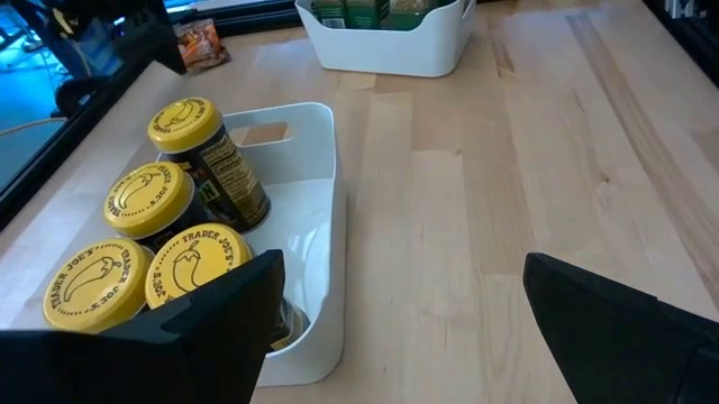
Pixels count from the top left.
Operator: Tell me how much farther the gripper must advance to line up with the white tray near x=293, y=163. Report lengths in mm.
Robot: 224 mm
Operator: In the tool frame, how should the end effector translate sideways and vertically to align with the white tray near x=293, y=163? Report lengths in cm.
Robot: 7.3 cm to the left, 2.0 cm down
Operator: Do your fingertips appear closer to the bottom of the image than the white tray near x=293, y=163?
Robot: yes
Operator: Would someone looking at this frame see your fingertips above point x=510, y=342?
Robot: yes
